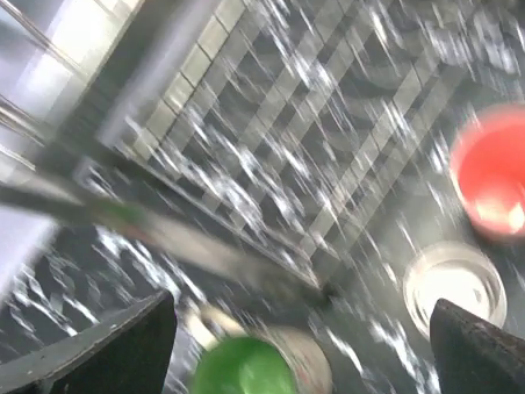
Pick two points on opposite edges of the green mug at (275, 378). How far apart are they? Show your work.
True span ≈ 14.1 cm
Edge pixels: (191, 381), (332, 377)
Apparent span = √((332 − 191)² + (381 − 377)²) = 141 px
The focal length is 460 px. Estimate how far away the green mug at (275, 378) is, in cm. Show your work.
Distance from the camera = focal length × true span ÷ apparent span = 460 × 14.1 ÷ 141 = 46.0 cm
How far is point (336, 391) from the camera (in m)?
0.470
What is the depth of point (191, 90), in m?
0.585
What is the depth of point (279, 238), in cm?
51.5
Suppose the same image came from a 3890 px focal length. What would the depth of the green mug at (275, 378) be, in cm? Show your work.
Distance from the camera = focal length × true span ÷ apparent span = 3890 × 14.1 ÷ 141 = 389.0 cm
